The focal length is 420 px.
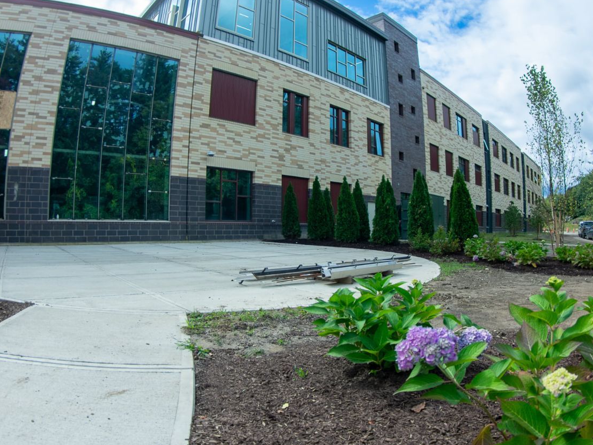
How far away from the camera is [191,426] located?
2.39 meters

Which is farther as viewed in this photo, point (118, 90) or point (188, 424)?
point (118, 90)

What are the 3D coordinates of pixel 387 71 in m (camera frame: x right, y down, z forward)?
(5.95, -9.83, 27.37)

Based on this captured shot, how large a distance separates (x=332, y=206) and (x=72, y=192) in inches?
455

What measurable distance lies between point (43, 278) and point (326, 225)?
13827 mm

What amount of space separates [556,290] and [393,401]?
119cm

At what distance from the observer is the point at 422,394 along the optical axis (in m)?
2.26

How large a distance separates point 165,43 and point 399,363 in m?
18.0

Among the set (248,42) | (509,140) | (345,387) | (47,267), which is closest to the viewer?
(345,387)

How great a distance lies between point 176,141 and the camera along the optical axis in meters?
17.3

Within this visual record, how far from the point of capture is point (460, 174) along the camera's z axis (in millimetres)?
13413

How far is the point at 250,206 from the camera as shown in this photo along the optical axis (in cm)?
1948

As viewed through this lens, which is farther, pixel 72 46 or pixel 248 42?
pixel 248 42

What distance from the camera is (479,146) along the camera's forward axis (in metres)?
40.4

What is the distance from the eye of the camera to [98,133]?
1578 centimetres

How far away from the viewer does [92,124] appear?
51.6 ft

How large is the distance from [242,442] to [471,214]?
12119 millimetres

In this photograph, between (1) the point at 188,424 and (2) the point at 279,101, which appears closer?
(1) the point at 188,424

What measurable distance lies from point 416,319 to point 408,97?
2875cm

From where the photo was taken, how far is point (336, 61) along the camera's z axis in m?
23.9

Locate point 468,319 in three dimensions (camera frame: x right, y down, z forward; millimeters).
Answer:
(1056, 592, 2569)

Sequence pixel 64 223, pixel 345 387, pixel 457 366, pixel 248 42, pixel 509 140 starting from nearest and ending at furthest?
pixel 457 366, pixel 345 387, pixel 64 223, pixel 248 42, pixel 509 140

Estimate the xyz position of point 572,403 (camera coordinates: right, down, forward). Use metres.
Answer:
(1.01, 0.66, 1.51)
